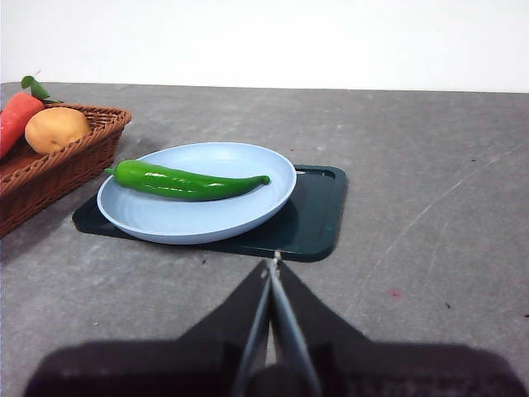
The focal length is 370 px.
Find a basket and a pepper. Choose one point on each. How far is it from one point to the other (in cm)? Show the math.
Basket: pixel (35, 179), depth ≈ 36.9 cm
Pepper: pixel (138, 175), depth ≈ 37.8 cm
Difference across the image ≈ 9.7 cm
Depth difference = 37.8 − 36.9 = 0.9 cm
Straight-line distance = √(difference across the image² + depth difference²) = √(9.7² + 0.9²) = 9.7 cm
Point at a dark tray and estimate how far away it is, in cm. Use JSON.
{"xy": [303, 231], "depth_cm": 34.7}
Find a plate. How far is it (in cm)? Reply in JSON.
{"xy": [153, 218], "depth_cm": 37.0}
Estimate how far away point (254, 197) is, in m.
0.398
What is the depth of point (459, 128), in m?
0.538
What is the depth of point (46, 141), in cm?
45.2
